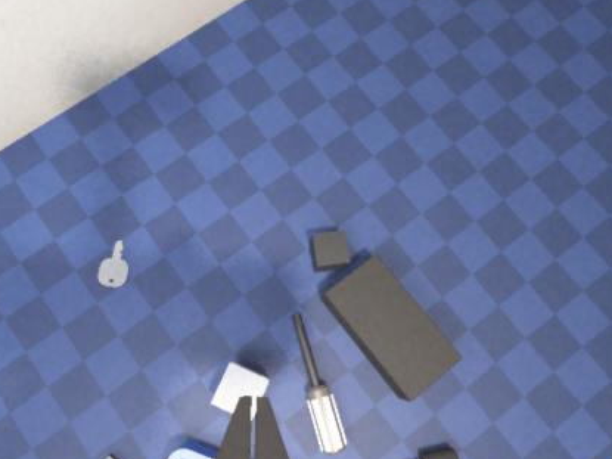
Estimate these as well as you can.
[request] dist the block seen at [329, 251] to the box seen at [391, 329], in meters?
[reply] ~0.088 meters
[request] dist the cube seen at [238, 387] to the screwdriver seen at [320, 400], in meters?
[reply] ~0.074 meters
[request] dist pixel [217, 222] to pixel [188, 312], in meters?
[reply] ~0.093 meters
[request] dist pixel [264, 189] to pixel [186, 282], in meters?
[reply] ~0.121 meters
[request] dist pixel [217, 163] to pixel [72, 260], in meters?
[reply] ~0.171 meters
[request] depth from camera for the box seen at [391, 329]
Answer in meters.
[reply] ~0.383 meters
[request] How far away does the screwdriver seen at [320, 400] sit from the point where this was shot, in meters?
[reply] ~0.375 meters
